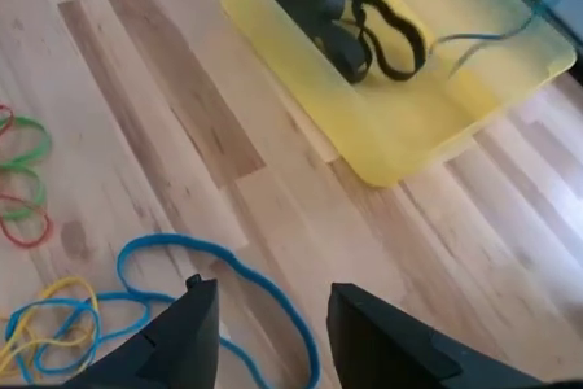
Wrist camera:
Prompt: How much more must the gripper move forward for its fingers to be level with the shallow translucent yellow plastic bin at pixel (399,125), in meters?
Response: Close to 0.267 meters.

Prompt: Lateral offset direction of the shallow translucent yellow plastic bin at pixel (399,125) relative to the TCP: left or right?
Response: From what I can see, right.

